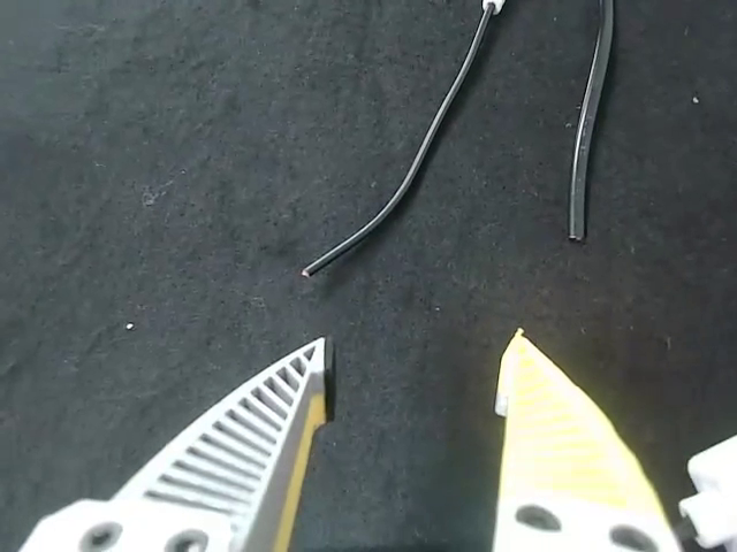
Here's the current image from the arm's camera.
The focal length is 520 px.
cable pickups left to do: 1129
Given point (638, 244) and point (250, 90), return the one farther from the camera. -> Point (250, 90).
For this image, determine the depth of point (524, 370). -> 4.5 inches.
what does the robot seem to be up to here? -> handling wires or cables
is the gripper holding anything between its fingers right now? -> no, nothing
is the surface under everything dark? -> yes, it's a black, fabric-like surface.
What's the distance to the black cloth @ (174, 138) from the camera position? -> 8.5 inches.
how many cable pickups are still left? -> there are 1129 cable pickups left.
